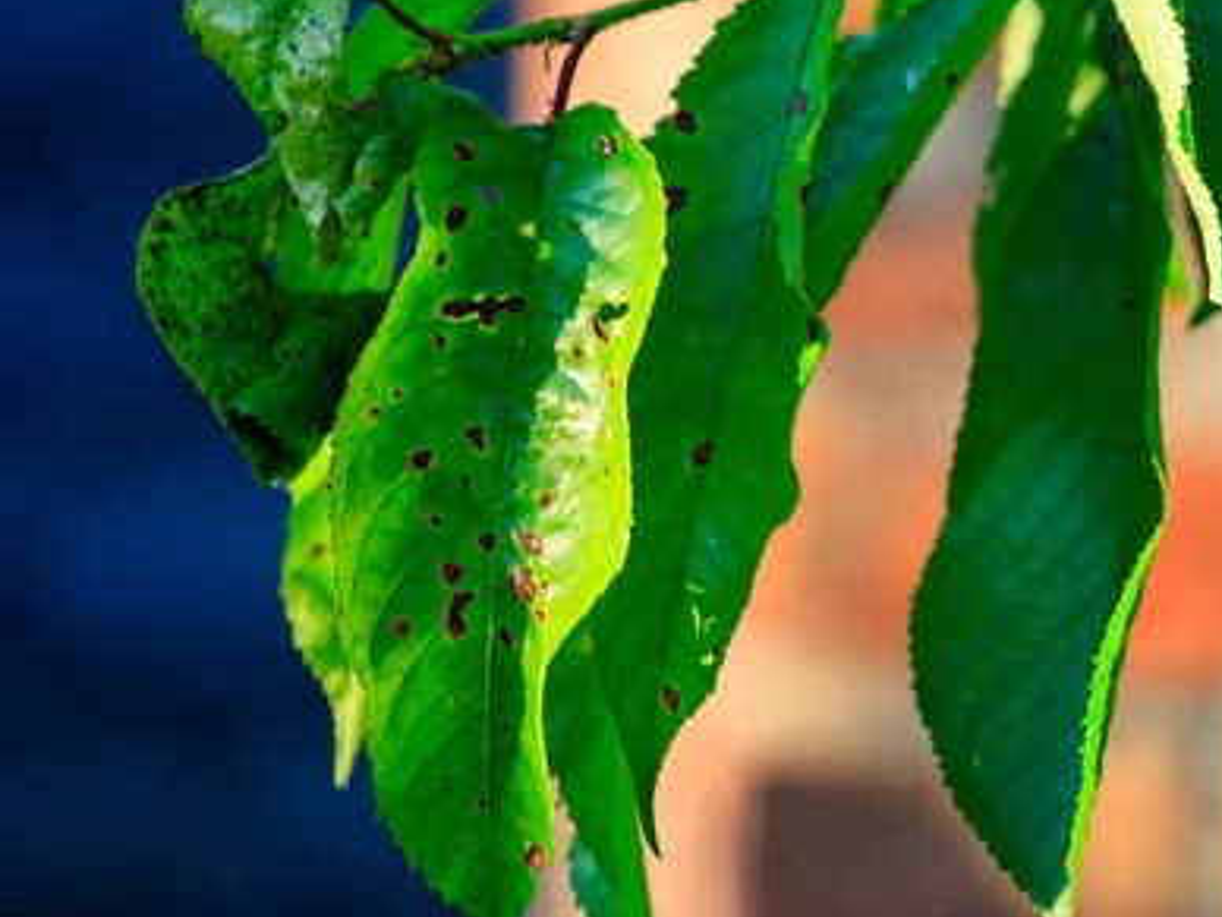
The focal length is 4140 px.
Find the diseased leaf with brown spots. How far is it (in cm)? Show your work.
Location: (489, 480)
Opposite edges: (439, 890), (540, 133)
Span in the image = sqrt((540 - 439)^2 + (890 - 133)^2) = 764 px
Physical span ≈ 8.3 cm
Distance from the camera = focal length * physical span / span in the image = 4140 * 8.3 / 764 = 45.0 cm
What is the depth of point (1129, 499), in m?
0.495
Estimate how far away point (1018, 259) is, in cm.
50.9
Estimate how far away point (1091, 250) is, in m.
0.504
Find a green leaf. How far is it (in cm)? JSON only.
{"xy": [1050, 512], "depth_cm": 49.7}
